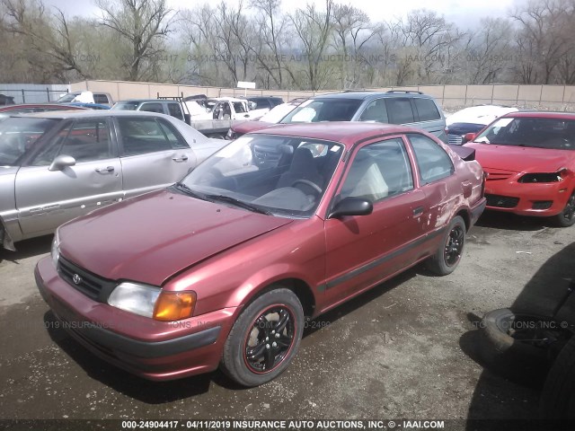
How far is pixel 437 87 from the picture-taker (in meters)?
36.4

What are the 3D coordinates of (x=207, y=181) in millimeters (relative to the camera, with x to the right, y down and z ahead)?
(-678, -284, 3678)

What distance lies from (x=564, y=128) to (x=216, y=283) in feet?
21.9

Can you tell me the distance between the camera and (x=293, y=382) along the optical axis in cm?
284

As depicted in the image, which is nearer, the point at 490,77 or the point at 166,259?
the point at 166,259

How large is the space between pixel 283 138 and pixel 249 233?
1290 millimetres

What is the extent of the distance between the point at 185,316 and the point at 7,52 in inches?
1954

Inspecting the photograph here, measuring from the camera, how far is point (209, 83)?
52625mm

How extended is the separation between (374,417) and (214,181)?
84.4 inches

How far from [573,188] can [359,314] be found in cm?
438

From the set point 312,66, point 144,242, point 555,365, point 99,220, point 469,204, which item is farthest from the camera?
point 312,66

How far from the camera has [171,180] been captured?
19.0ft

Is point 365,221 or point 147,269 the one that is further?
point 365,221

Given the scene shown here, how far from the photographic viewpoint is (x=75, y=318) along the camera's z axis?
2.55 m

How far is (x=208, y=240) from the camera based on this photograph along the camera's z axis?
2.66m

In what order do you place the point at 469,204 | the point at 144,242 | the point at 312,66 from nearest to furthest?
the point at 144,242 → the point at 469,204 → the point at 312,66

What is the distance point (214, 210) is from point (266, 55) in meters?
52.3

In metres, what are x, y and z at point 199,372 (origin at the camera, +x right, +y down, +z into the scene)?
(-0.50, 0.89, 2.47)

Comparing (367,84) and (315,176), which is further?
(367,84)

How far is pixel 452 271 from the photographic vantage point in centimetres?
463

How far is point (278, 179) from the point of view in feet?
11.3

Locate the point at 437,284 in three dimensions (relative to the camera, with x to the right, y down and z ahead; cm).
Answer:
(151, 69, 437)

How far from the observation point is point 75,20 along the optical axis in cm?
4259
